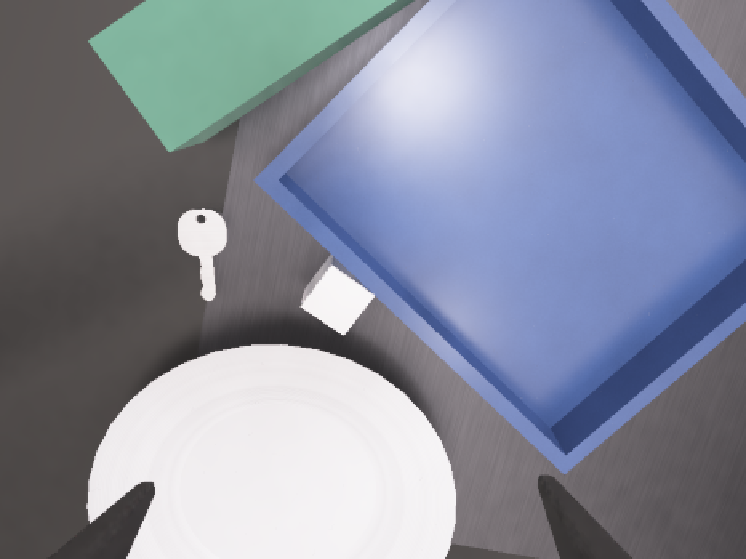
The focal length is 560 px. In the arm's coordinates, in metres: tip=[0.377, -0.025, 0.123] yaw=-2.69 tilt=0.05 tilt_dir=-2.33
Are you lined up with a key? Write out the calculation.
Key: pixel (204, 242)
Where the gripper would land: (352, 306)
Gap right in the picture ≈ -0.061 m
Gap up in the picture ≈ 0.024 m
Picture right, in the arm's axes = (cos(yaw), sin(yaw)) = (cos(-2.69), sin(-2.69)) = (-0.900, -0.436)
Picture up, in the arm's axes = (-sin(yaw), cos(yaw)) = (0.436, -0.900)
Move = gap right · picture right + gap up · picture up = -0.061 · (-0.900, -0.436) + 0.024 · (0.436, -0.900) = (0.065, 0.005) m
New position = tip + move = (0.377, -0.025) + (0.065, 0.005) = (0.442, -0.020) m
Distance to move = √(0.065² + 0.005²) = 0.065 m
Lined up (within 0.02 m)? 0.065 ≥ 0.02, so no
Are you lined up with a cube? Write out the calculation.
Cube: pixel (335, 297)
Where the gripper would land: (352, 306)
Gap right in the picture ≈ -0.007 m
Gap up in the picture ≈ 0.004 m
Picture right, in the arm's axes = (cos(yaw), sin(yaw)) = (cos(-2.69), sin(-2.69)) = (-0.900, -0.436)
Picture up, in the arm's axes = (-sin(yaw), cos(yaw)) = (0.436, -0.900)
Move = gap right · picture right + gap up · picture up = -0.007 · (-0.900, -0.436) + 0.004 · (0.436, -0.900) = (0.008, -0.001) m
New position = tip + move = (0.377, -0.025) + (0.008, -0.001) = (0.385, -0.026) m
Distance to move = √(0.008² + (-0.001)²) = 0.008 m
Lined up (within 0.02 m)? 0.008 < 0.02, so yes
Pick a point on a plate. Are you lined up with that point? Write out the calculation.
Plate: pixel (277, 478)
Where the gripper would land: (352, 306)
Gap right in the picture ≈ -0.037 m
Gap up in the picture ≈ -0.088 m
Picture right, in the arm's axes = (cos(yaw), sin(yaw)) = (cos(-2.69), sin(-2.69)) = (-0.900, -0.436)
Picture up, in the arm's axes = (-sin(yaw), cos(yaw)) = (0.436, -0.900)
Move = gap right · picture right + gap up · picture up = -0.037 · (-0.900, -0.436) + (-0.088) · (0.436, -0.900) = (-0.005, 0.095) m
New position = tip + move = (0.377, -0.025) + (-0.005, 0.095) = (0.372, 0.070) m
Distance to move = √((-0.005)² + 0.095²) = 0.095 m
Lined up (within 0.02 m)? 0.095 ≥ 0.02, so no
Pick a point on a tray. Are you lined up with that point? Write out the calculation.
Tray: pixel (556, 183)
Where the gripper would land: (352, 306)
Gap right in the picture ≈ 0.086 m
Gap up in the picture ≈ 0.044 m
Picture right, in the arm's axes = (cos(yaw), sin(yaw)) = (cos(-2.69), sin(-2.69)) = (-0.900, -0.436)
Picture up, in the arm's axes = (-sin(yaw), cos(yaw)) = (0.436, -0.900)
Move = gap right · picture right + gap up · picture up = 0.086 · (-0.900, -0.436) + 0.044 · (0.436, -0.900) = (-0.058, -0.077) m
New position = tip + move = (0.377, -0.025) + (-0.058, -0.077) = (0.319, -0.102) m
Distance to move = √((-0.058)² + (-0.077)²) = 0.096 m
Lined up (within 0.02 m)? 0.096 ≥ 0.02, so no
